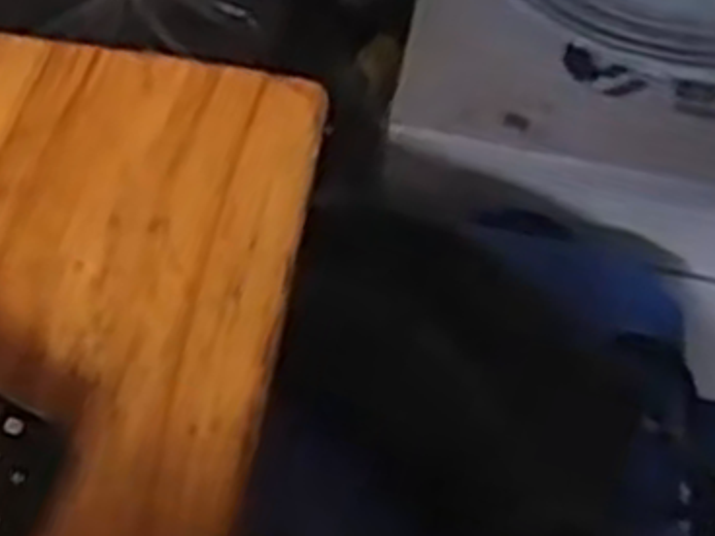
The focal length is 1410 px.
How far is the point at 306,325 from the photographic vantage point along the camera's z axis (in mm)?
719

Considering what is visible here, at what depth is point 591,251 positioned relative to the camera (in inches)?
35.52

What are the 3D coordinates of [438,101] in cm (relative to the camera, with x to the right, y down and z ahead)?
(4.9, -10.3, 87.9)

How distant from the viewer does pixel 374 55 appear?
1.020 metres

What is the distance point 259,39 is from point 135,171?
0.446 m

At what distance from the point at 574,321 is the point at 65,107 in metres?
0.372

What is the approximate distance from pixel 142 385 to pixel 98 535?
0.056 metres

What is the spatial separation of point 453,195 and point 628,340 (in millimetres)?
159

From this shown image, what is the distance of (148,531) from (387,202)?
1.427 ft

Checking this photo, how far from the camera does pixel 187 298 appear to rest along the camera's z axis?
0.459m

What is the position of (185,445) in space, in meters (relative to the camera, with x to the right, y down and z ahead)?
(-0.052, 0.053, 0.421)

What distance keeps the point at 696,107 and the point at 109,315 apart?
0.559 meters

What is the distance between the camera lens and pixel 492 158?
2.883 ft

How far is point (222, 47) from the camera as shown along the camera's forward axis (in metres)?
0.908

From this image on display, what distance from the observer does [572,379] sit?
0.769 meters

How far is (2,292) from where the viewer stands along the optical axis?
456 millimetres

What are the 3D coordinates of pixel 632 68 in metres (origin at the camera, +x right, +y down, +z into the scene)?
(0.173, -0.128, 0.919)

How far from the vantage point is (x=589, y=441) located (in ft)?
2.469
